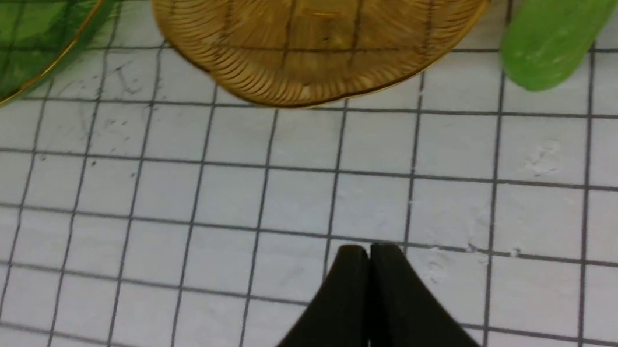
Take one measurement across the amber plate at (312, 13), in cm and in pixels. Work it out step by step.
Physical size: about 20.6 cm
Opposite edges: (155, 17), (478, 17)
Size in the image = 478 - 155 = 323 px
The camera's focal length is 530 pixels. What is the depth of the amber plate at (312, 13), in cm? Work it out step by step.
Depth = focal length * physical size / size in the image = 530 * 20.6 / 323 = 33.8 cm
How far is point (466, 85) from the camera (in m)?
0.322
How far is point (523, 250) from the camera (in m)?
0.293
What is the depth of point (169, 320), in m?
0.341
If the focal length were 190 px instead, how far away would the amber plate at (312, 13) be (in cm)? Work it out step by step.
Depth = focal length * physical size / size in the image = 190 * 20.6 / 323 = 12.1 cm
